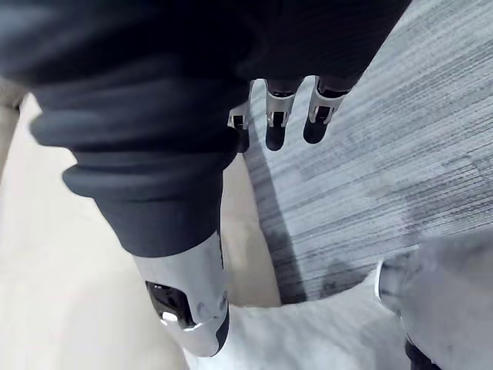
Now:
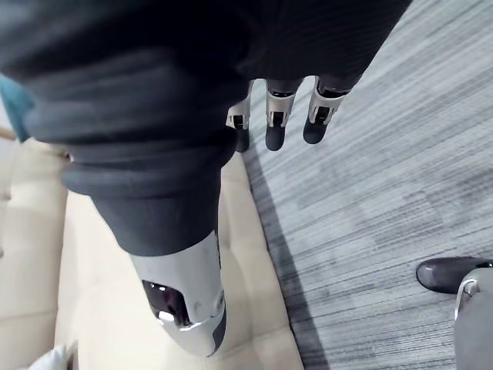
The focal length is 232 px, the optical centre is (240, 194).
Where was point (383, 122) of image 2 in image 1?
[415, 74]
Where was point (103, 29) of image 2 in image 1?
on the gripper
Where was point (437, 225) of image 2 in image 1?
[487, 199]
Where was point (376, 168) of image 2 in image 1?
[405, 129]
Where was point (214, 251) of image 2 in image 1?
on the gripper
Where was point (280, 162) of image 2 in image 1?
hidden
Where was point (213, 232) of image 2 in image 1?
on the gripper
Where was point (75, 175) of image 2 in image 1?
on the gripper
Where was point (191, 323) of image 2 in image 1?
on the gripper
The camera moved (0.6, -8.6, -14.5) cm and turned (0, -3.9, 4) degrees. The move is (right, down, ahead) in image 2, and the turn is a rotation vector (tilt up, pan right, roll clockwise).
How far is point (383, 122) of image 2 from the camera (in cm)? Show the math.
In image 1: (415, 74)
Lens distortion: small
Corrected for the turn = (415, 74) rotated by (0, 3.9, -4) degrees = (432, 54)
Parallax in y = 54 − 122 = -68 px
Pixels from centre = 54 − 194 = -140 px
Depth = (focal length × move down − pixels from centre × move ahead) / parallax = (232 × (-8.6) − (-140) × (-14.5)) / (-68) = (-1995.2 − 2030) / (-68) = -4025.2 / (-68) = 59.2 cm
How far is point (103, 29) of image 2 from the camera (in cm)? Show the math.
In image 1: it moves with the camera, so can't triangulate
Depth by eye ≈ 3.5 cm
